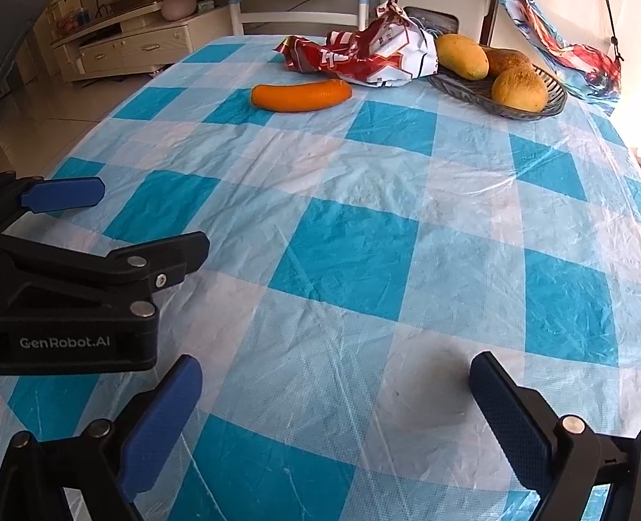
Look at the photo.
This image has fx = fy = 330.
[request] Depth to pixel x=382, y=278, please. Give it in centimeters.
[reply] Approx. 13.4 cm.
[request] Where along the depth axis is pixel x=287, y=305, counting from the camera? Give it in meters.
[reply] Approx. 0.129 m.
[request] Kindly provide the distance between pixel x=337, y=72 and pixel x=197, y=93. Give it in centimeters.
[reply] Approx. 12.4 cm.
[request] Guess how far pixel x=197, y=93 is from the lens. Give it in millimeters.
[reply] Approx. 247 mm.
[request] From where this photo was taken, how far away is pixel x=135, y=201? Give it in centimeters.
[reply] Approx. 17.0 cm.
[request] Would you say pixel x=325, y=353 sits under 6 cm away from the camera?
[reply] No.
